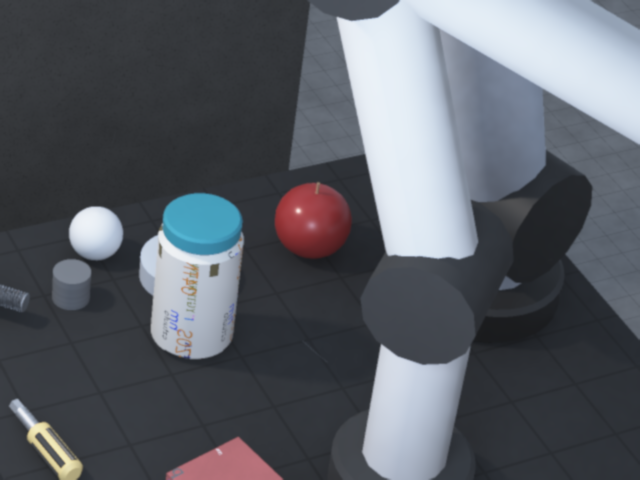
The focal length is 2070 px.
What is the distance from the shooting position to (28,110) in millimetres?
2029

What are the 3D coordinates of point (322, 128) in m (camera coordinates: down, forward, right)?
(-0.166, 3.073, 0.004)

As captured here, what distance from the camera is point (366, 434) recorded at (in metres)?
1.47

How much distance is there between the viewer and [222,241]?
1517mm

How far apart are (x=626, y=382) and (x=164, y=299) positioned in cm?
37.0

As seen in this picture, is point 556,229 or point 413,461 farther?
point 556,229

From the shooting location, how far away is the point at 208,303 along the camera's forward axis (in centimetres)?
154.8

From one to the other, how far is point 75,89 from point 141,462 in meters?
0.63

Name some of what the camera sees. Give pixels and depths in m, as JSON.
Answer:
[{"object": "screwdriver", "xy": [48, 445], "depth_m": 1.475}, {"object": "ball", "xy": [96, 233], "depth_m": 1.638}]

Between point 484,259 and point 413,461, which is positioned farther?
point 413,461

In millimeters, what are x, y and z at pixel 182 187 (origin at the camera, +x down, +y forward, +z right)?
(-56, 2188, -145)

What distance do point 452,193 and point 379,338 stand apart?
4.62 inches

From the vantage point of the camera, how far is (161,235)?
1.54 metres

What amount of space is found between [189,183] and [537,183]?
0.69m

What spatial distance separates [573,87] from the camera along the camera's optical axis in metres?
1.25

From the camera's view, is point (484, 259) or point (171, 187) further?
point (171, 187)

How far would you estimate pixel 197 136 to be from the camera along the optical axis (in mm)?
2153

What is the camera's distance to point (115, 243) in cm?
164.8
